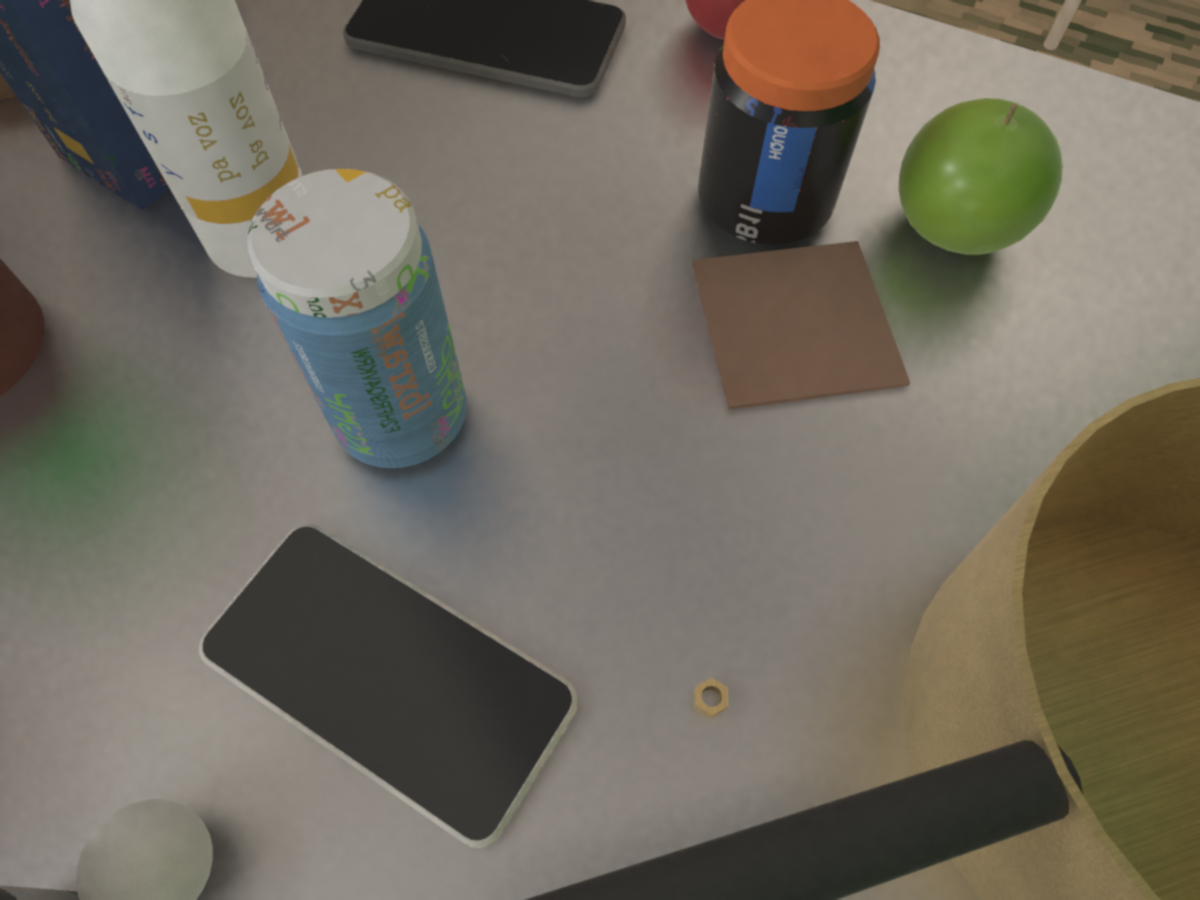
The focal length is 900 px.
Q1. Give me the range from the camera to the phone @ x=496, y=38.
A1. Roughly 541 millimeters.

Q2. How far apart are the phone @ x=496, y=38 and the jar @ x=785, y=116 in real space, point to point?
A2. Roughly 223 millimeters.

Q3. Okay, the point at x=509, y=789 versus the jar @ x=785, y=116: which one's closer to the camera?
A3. The point at x=509, y=789.

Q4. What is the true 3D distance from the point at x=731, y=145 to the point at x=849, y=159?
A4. Roughly 61 millimeters.

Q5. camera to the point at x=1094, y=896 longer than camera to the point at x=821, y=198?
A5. No.

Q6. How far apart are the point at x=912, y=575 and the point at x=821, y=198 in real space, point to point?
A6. Roughly 190 millimeters.

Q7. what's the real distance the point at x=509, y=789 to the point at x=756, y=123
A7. Roughly 302 millimeters.

